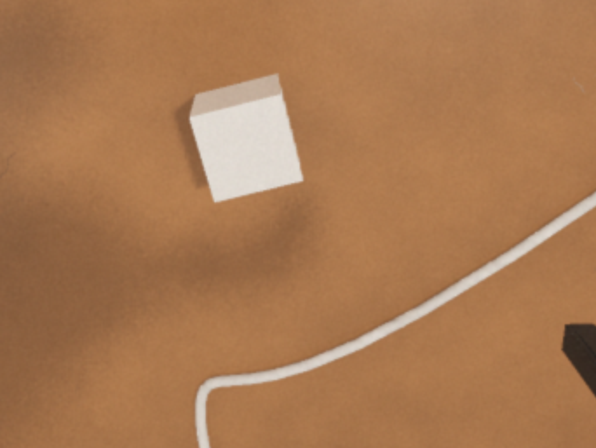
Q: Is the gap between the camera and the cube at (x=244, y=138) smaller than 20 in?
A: yes
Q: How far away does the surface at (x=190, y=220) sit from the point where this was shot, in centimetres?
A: 26.8 cm
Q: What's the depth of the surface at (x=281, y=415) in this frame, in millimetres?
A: 304 mm
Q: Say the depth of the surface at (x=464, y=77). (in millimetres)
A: 253 mm
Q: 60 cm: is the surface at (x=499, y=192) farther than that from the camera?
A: no
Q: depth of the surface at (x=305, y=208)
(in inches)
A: 10.6 in
